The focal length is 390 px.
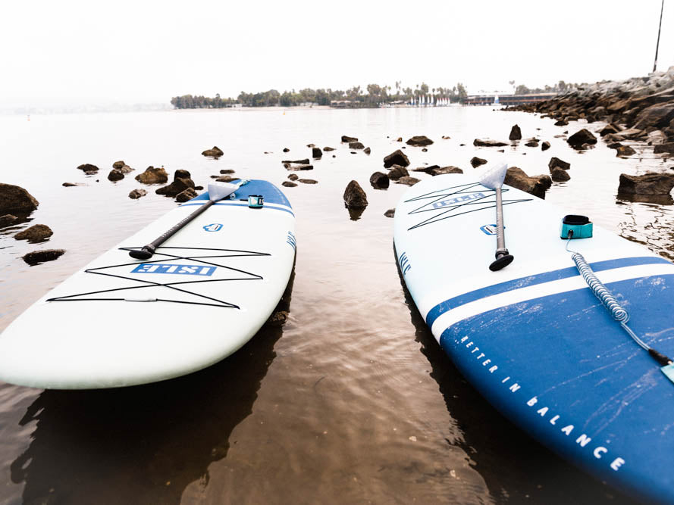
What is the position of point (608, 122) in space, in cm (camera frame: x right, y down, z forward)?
(2002, -962, 2909)

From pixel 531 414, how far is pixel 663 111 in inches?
1035

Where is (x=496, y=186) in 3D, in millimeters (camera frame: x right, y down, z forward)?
(2272, -937, 5599)

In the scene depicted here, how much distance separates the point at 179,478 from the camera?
2646mm

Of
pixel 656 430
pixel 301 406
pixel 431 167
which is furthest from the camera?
pixel 431 167

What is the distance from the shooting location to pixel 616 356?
2.60 metres

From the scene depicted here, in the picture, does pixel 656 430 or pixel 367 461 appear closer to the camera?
pixel 656 430

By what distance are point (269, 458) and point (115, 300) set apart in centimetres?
182

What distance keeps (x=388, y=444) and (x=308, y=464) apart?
0.61 m

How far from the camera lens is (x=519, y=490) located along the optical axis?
99.5 inches

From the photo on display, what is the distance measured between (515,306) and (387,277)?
2498 mm

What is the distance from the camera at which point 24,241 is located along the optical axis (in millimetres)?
7390

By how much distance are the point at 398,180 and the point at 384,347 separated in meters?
8.76

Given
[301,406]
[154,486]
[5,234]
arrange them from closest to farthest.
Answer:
1. [154,486]
2. [301,406]
3. [5,234]

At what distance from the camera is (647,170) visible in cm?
1243

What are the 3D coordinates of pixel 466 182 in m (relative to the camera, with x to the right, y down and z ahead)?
(2.14, -1.15, 6.50)

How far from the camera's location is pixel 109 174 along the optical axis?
14.3 m

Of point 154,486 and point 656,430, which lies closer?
point 656,430

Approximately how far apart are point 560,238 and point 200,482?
3.87m

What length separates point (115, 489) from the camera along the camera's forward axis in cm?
256

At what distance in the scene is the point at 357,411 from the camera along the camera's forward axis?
321 centimetres

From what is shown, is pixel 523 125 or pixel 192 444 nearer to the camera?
pixel 192 444

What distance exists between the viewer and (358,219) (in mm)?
8446
